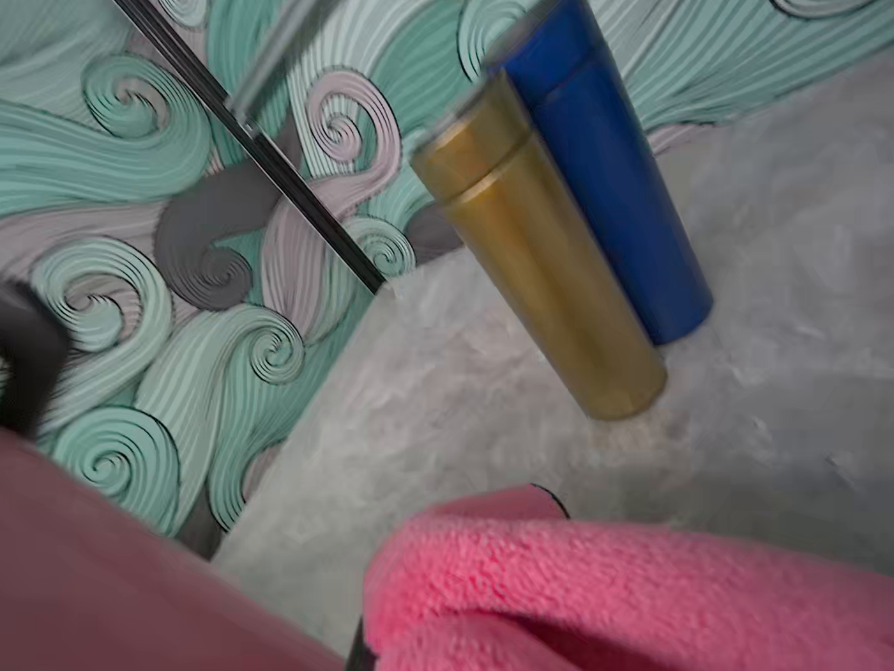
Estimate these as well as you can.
Give me the depth of the gold flask. Answer in cm. Number only.
22.2
The length of the gold flask is what (cm)? Number only.
22.3
